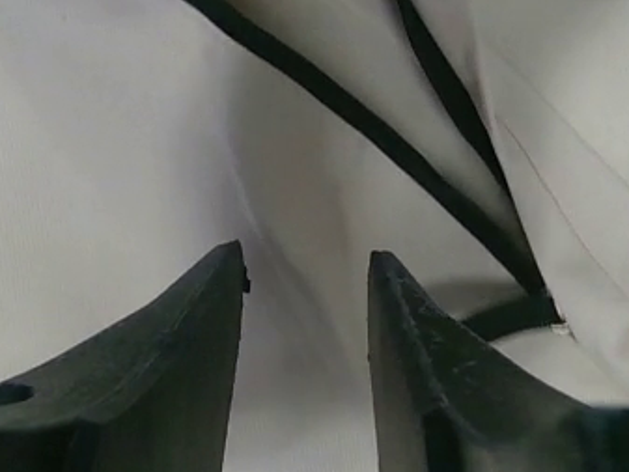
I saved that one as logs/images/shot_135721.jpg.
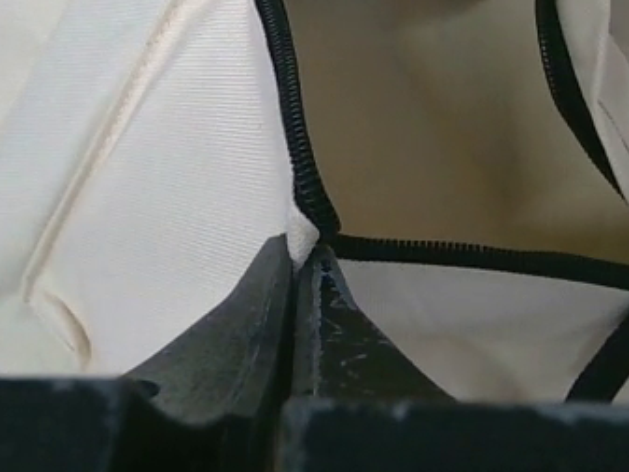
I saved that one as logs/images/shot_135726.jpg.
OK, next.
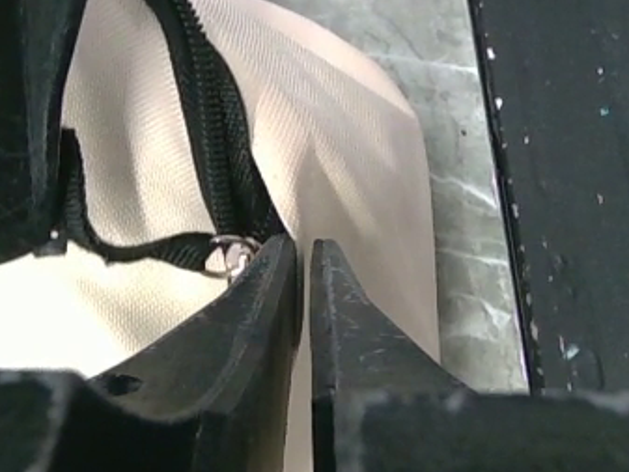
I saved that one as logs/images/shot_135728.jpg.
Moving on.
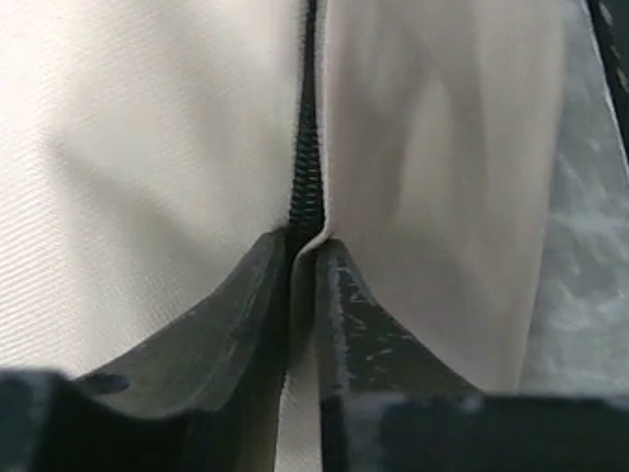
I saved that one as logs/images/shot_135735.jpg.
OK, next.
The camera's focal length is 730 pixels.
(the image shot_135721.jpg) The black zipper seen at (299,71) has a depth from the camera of 179mm.
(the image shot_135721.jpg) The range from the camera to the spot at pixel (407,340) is 94mm.
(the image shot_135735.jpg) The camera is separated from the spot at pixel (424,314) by 171mm.
